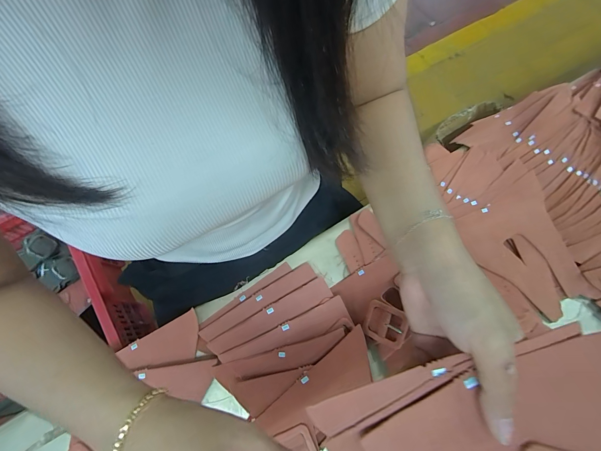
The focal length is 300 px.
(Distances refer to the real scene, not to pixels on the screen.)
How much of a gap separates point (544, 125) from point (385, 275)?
0.35 m

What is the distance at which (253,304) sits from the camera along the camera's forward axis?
0.40 meters

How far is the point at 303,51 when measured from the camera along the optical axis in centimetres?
15.1

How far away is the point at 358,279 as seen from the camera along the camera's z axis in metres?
0.41

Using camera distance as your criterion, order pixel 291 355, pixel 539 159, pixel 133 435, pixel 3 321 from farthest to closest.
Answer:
pixel 539 159
pixel 291 355
pixel 3 321
pixel 133 435

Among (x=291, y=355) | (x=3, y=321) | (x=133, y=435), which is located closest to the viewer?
(x=133, y=435)

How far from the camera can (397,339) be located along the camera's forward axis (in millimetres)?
357

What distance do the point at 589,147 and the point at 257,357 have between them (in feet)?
1.77

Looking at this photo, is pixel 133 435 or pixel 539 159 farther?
pixel 539 159

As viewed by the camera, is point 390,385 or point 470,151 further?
point 470,151

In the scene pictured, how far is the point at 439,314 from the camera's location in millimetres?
204

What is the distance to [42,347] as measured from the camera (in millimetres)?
228

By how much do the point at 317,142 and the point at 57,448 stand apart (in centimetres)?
46.2

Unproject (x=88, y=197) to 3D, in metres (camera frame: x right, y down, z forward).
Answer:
(-0.122, -0.016, 0.172)

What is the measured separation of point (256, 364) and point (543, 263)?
406 mm

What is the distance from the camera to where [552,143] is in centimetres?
44.7

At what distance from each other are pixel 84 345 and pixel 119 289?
1.820 feet

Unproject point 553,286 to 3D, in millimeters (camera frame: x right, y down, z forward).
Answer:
(345, 83, 408)

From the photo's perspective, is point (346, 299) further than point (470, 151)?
No

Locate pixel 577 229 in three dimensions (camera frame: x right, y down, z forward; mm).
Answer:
(369, 5, 399)

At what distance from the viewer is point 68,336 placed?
0.24 meters

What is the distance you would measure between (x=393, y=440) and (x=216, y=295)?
290 mm

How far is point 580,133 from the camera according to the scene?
435 millimetres
